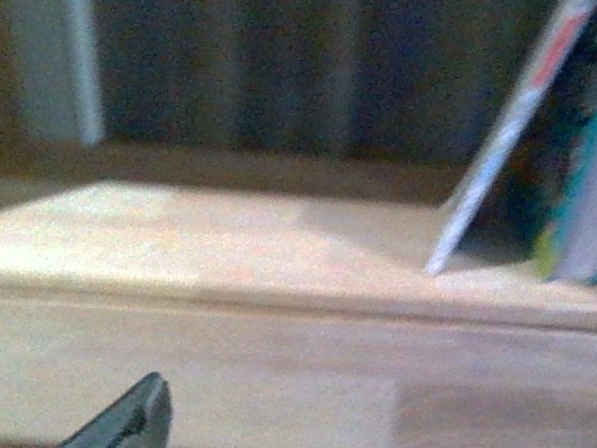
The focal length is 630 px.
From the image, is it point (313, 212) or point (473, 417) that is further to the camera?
point (313, 212)

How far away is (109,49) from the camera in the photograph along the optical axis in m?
0.779

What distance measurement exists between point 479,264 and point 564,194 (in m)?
0.080

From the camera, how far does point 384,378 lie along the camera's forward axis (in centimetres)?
44.0

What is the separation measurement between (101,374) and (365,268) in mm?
205

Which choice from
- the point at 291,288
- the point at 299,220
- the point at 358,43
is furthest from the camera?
the point at 358,43

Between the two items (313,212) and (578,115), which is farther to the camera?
(313,212)

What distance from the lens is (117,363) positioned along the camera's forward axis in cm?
44.6

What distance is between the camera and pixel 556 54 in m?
0.373

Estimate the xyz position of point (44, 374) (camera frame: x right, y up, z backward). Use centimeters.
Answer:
(-18.3, -10.9, -45.4)

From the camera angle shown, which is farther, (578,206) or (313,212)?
(313,212)

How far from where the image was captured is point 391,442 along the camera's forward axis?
0.465 m

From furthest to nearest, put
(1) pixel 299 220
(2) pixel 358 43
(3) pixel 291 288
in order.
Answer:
(2) pixel 358 43 > (1) pixel 299 220 > (3) pixel 291 288

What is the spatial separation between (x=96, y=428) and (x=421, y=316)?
1.177 feet

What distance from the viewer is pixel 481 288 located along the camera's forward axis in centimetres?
43.5

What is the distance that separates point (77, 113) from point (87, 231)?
1.257ft

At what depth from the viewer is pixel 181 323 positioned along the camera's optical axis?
1.408ft

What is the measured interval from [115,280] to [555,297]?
30.2 cm

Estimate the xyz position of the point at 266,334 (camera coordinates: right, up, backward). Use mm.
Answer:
(-22, -76, -430)

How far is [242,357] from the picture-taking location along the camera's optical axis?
43.8 cm

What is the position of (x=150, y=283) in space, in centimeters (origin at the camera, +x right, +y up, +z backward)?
(-9.9, -4.0, -42.3)

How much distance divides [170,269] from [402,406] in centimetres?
19.4

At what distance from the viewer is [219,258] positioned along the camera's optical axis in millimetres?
456
